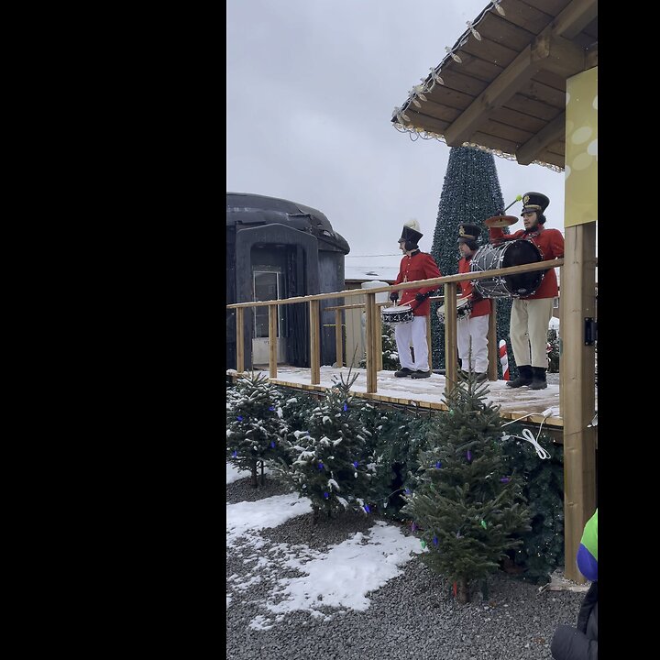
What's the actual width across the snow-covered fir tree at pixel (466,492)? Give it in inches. About 31.4 in.
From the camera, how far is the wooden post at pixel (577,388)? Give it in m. It's roughly 4.667 m from the lens.
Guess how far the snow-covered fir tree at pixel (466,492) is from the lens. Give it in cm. It's about 472.9 cm away.
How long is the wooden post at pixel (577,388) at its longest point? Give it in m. About 2.448 m.
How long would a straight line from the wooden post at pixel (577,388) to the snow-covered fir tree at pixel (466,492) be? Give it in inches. It comes to 41.6 in.
